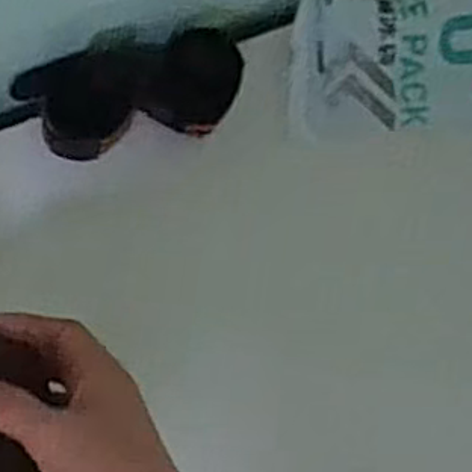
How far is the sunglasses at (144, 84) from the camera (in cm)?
54.2
